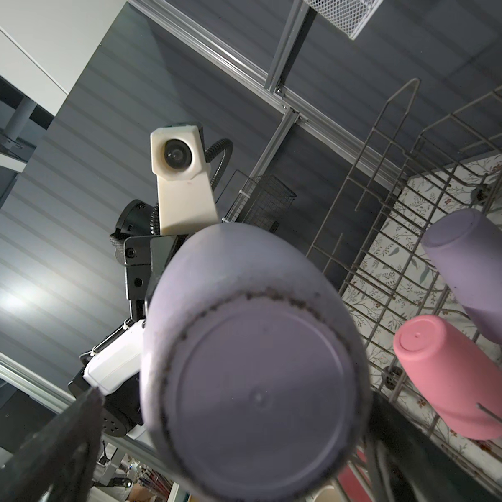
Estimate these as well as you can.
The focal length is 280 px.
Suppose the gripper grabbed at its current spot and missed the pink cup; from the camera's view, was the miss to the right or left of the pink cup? left
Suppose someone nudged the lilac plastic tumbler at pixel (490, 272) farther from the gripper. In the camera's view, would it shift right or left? right
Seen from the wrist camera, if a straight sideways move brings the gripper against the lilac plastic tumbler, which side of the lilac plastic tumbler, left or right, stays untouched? right
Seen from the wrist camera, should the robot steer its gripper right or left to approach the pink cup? right
